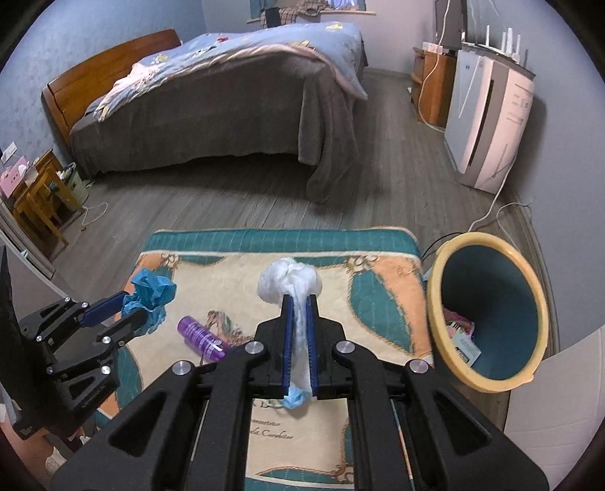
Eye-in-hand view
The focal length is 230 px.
> Compute the depth of the spot at pixel (323, 257) in camera coordinates. A rough figure will do.
346mm
> Distance of the spot at pixel (148, 403) relative to the rug at (378, 302)? A rough figure will do.
293mm
> How far from the camera would you say the spot at pixel (434, 318) is? A rough figure will do.
239mm
> Where along the depth axis is the rug at (378, 302), counting from the camera? A rough figure will do.
296mm
> I want to know how far the spot at pixel (211, 296) is from the camera. A rough figure will do.
334mm
> closer to camera: the spot at pixel (148, 403) or the spot at pixel (114, 213)?
the spot at pixel (148, 403)
> Are the camera and the spot at pixel (370, 297) separated by more than 170mm?
yes
> Quick one: depth of the spot at pixel (455, 149)? A rough figure will do.
796mm
